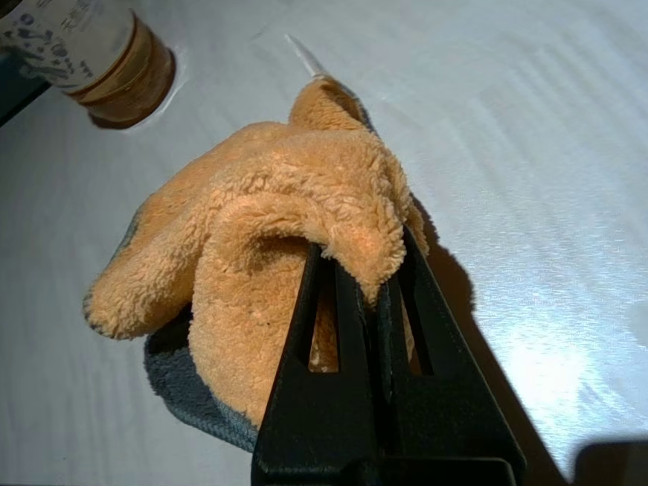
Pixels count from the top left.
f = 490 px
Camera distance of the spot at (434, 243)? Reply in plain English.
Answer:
The estimated depth of the spot at (434, 243) from the camera is 20.0 centimetres.
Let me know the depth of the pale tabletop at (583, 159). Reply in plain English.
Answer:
Looking through the camera, the pale tabletop at (583, 159) is about 18.6 centimetres away.
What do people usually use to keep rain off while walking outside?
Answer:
An umbrella
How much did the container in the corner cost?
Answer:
The photo doesn't show its price, so I can't tell.
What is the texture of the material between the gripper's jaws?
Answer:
It looks soft and fluffy, with a plush pile.
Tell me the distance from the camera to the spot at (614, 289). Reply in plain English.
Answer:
From where the picture was taken, the spot at (614, 289) is about 16.6 centimetres away.
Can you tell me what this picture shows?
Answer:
A black gripper is pinching a fluffy orange and grey cloth on a pale surface, with part of a container with a brownish base in the upper left corner.
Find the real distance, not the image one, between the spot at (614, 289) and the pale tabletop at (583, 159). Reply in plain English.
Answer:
The distance of the spot at (614, 289) from the pale tabletop at (583, 159) is about 5.2 centimetres.
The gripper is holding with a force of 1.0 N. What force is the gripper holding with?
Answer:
1.0 N
